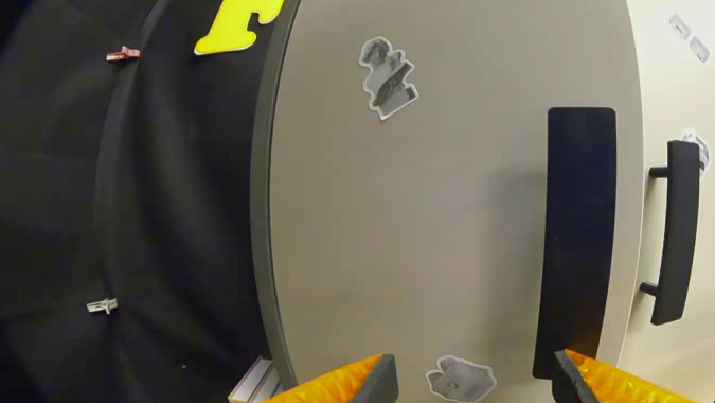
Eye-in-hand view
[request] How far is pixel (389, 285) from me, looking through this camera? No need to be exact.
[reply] about 20 centimetres
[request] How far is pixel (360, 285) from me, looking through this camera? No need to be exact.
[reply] about 21 centimetres
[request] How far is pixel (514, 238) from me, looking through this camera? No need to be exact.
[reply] about 15 centimetres
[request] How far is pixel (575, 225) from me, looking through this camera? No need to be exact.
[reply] about 12 centimetres
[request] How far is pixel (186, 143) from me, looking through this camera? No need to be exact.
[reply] about 78 centimetres
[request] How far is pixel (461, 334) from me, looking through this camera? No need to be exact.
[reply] about 17 centimetres
